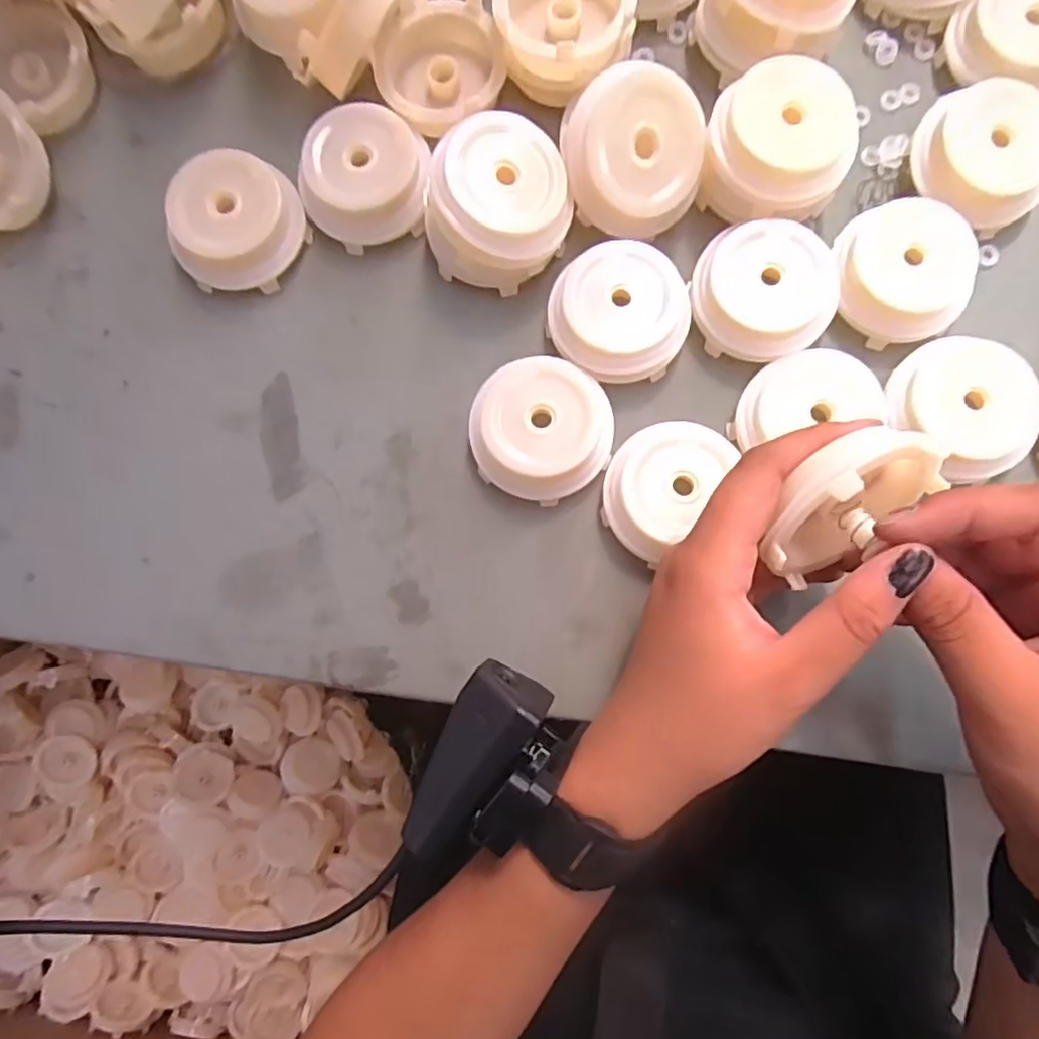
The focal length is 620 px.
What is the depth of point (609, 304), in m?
0.251
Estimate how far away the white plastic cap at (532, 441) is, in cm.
25.5
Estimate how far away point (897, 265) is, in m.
0.248
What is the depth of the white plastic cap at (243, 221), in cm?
26.8
